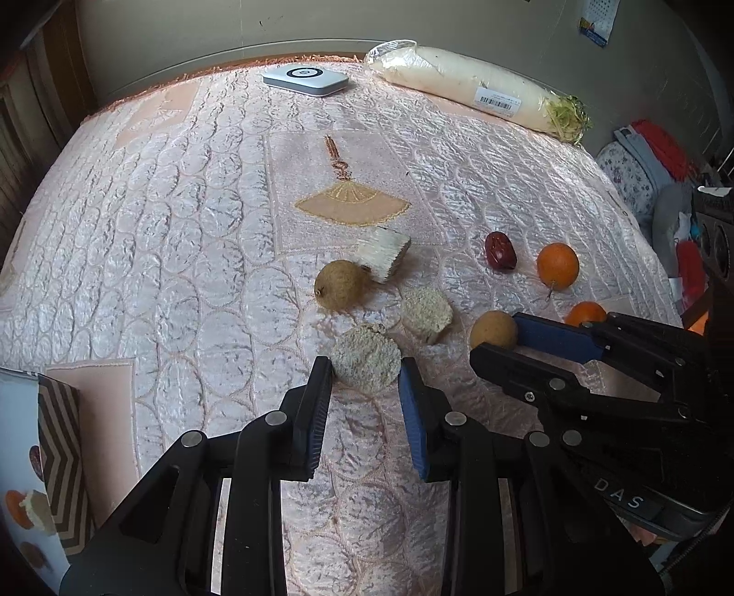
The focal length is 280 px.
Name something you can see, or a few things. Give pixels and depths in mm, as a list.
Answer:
- quilted bedspread [184, 239]: 152 mm
- pale crumbly chunk [366, 356]: 116 mm

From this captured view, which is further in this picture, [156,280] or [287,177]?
[287,177]

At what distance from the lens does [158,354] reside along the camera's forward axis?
0.120 meters

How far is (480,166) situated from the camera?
0.740 feet

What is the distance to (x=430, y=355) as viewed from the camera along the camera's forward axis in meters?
0.143

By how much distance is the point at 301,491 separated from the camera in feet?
0.344

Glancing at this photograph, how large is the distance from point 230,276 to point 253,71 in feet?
1.124

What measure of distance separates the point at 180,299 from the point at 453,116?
1.062ft

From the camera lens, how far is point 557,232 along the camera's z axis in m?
0.204

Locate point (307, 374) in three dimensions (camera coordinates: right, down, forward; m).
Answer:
(-0.026, 0.036, 0.130)

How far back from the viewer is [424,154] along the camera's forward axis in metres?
0.217

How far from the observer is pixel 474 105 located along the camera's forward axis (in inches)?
10.80

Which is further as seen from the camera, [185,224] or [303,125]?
[303,125]

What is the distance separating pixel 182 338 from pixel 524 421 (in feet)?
0.636

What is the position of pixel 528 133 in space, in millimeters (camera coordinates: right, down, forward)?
(225, -226, 286)

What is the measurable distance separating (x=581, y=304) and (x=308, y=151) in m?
0.232

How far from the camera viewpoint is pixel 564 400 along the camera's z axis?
79 millimetres

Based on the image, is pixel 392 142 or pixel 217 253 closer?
pixel 217 253
